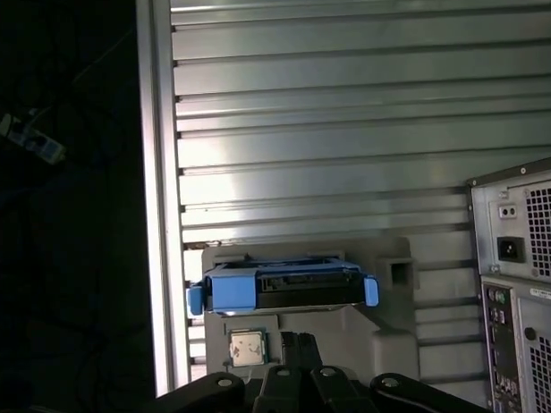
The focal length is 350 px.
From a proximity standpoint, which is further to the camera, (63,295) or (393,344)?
(63,295)

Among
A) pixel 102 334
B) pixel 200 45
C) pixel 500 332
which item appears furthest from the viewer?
pixel 102 334

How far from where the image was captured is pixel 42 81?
1209mm

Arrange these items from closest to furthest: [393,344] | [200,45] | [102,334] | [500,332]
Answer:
1. [393,344]
2. [500,332]
3. [200,45]
4. [102,334]

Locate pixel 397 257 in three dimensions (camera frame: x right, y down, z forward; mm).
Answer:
(128, 54, 370)

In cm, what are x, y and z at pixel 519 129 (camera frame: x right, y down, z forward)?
(26.9, -8.5, 38.9)

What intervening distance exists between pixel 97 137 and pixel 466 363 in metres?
1.24

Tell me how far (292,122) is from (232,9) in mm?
144

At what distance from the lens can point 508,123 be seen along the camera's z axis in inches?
15.31

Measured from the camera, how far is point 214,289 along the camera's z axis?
0.695ft

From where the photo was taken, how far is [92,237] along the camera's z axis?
1179 millimetres

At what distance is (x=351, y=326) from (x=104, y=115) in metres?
1.18

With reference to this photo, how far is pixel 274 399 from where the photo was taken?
0.299ft

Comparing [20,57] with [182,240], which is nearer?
[182,240]

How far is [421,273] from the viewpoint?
0.37 metres

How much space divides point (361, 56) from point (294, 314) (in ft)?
0.94

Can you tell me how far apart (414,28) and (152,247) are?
374 millimetres

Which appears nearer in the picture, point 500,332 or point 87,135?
point 500,332

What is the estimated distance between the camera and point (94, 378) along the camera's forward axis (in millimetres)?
1153

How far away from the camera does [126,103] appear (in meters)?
1.22

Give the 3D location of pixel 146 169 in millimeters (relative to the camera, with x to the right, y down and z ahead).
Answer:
(-137, -39, 375)

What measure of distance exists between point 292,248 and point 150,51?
26.3 cm

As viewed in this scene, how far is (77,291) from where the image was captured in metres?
1.16
